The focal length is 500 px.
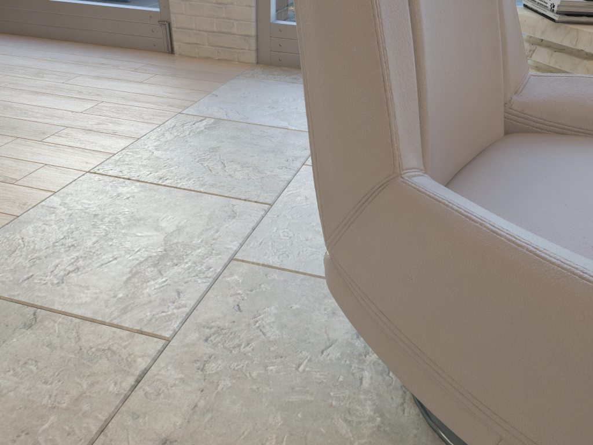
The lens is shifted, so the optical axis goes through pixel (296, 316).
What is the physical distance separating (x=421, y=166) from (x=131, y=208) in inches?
45.0

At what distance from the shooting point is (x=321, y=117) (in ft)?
2.29

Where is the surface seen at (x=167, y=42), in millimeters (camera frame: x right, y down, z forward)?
(-800, -1705, 3136)

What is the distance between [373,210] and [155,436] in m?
0.58

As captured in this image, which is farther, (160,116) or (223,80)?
(223,80)

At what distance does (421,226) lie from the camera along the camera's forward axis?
0.61 metres

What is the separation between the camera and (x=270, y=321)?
1.21m

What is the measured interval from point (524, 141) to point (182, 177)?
3.87ft

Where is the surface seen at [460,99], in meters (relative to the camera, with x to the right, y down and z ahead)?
(0.28, -0.38, 0.87)

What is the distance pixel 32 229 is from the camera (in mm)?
1492

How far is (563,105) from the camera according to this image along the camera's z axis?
3.34 ft

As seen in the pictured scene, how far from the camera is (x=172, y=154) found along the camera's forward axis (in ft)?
6.43

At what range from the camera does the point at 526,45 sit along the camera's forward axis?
72.7 inches

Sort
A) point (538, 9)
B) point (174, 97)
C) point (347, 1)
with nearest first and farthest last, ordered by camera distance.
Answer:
1. point (347, 1)
2. point (538, 9)
3. point (174, 97)

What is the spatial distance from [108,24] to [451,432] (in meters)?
3.40

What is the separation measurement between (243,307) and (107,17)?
2.88 metres

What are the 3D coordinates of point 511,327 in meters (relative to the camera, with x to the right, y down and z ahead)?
(0.23, 0.01, 0.53)

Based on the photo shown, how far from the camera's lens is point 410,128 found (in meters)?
0.68

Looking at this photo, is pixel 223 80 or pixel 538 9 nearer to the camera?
pixel 538 9

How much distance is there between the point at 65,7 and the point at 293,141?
220 centimetres

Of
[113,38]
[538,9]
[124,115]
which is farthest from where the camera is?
[113,38]

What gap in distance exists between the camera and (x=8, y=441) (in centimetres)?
92

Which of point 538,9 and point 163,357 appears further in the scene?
point 538,9
